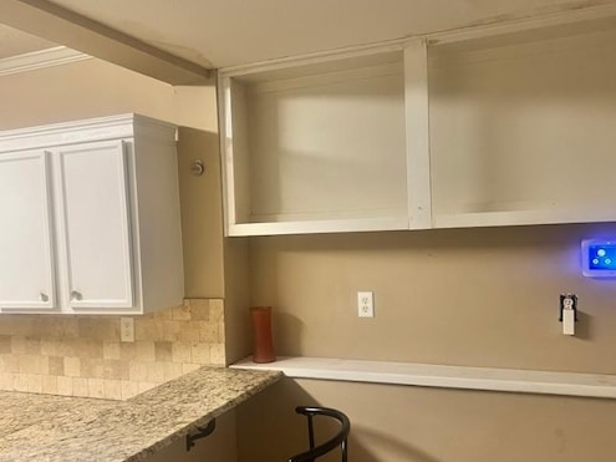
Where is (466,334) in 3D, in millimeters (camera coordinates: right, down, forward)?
(657, 430, 2354)

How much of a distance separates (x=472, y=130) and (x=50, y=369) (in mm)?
2302

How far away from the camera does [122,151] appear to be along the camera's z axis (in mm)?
2281

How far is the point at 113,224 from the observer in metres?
2.31

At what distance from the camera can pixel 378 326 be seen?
8.17 ft

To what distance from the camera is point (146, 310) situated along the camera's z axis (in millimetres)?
2317

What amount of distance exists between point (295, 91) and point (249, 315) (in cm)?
106

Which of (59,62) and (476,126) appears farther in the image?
(59,62)

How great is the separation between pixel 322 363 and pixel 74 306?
1101 mm

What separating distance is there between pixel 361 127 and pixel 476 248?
71cm

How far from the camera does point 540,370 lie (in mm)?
2241

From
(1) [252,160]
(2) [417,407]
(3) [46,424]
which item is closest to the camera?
(3) [46,424]

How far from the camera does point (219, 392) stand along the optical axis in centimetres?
213

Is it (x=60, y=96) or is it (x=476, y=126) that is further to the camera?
(x=60, y=96)

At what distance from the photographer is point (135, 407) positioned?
197 cm

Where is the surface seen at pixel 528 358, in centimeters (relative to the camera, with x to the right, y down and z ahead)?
(88, 51, 226)

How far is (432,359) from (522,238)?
0.62 metres

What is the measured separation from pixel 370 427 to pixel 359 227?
833 mm

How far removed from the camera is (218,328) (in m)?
2.50

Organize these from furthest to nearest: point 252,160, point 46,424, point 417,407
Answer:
point 252,160, point 417,407, point 46,424

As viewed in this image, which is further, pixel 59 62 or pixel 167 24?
pixel 59 62

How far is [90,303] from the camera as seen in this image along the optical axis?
7.74 feet

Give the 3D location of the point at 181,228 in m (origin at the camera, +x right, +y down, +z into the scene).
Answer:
(-0.58, -0.01, 2.58)
